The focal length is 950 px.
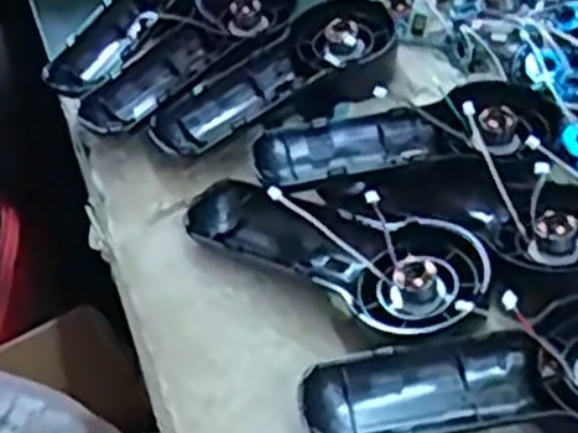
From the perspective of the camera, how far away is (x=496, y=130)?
462mm

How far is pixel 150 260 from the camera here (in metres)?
0.472

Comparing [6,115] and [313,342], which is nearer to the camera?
[313,342]

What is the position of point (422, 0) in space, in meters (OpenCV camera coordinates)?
(0.078, -0.126, 0.551)

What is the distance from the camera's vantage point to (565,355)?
39.0 centimetres

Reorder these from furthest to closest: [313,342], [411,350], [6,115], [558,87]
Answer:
[6,115] > [558,87] > [313,342] > [411,350]

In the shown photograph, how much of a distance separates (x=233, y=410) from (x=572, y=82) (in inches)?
9.80

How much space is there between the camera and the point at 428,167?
453 millimetres

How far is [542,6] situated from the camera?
539 millimetres

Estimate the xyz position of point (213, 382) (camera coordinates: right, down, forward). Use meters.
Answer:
(-0.033, 0.073, 0.419)

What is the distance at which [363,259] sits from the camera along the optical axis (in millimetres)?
442

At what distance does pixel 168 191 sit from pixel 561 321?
0.213 metres

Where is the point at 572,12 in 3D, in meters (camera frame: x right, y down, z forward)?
(0.162, -0.116, 0.540)

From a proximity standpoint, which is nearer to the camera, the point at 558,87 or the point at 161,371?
the point at 161,371

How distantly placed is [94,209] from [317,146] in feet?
0.403

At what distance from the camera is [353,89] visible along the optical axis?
0.516 meters

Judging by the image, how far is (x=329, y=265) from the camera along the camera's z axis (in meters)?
0.441

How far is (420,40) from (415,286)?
203 millimetres

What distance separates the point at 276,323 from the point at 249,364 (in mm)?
24

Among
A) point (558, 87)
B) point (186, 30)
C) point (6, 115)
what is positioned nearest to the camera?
point (558, 87)

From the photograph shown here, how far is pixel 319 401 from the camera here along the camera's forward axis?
380 millimetres

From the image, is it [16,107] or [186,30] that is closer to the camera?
[186,30]

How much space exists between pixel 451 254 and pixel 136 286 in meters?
0.154
